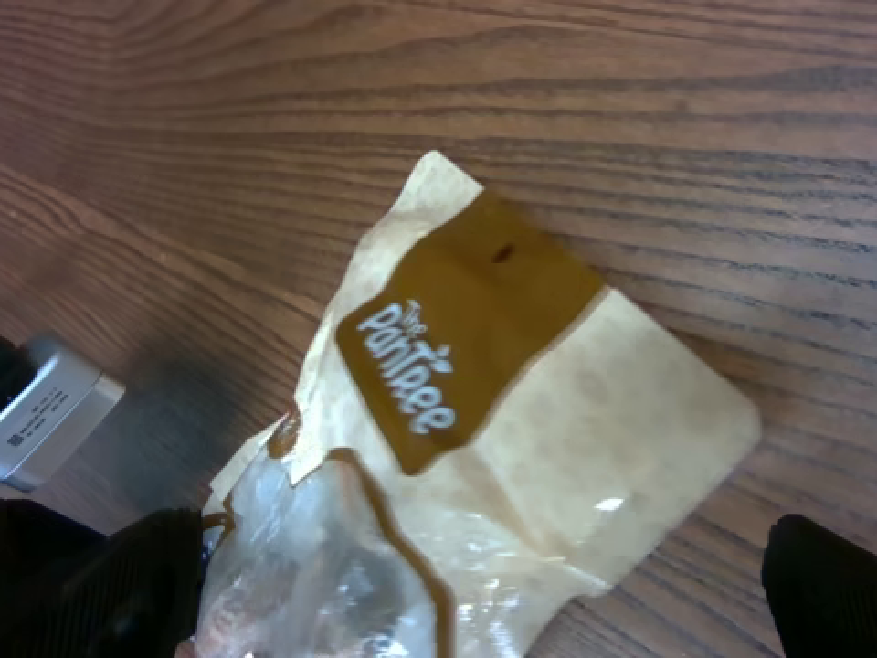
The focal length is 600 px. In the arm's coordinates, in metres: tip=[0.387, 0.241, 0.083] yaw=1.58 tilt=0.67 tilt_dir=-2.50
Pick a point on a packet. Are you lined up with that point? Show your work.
Packet: at (523, 432)
Spot straight below the gripper: (592, 482)
Gap right in the picture ≈ -0.018 m
Gap up in the picture ≈ 0.013 m
Picture right, in the arm's axes = (cos(yaw), sin(yaw)) = (cos(1.58), sin(1.58)) = (-0.009, 1.000)
Picture up, in the arm's axes = (-sin(yaw), cos(yaw)) = (-1.000, -0.009)
Move = gap right × picture right + gap up × picture up = -0.018 × (-0.009, 1.000) + 0.013 × (-1.000, -0.009) = (-0.013, -0.018) m
Target = tip + move = (0.387, 0.241) + (-0.013, -0.018) = (0.374, 0.223) m
Length of the move = √((-0.013)² + (-0.018)²) = 0.022 m
Lined up (within 0.02 m)? 0.022 ≥ 0.02, so no
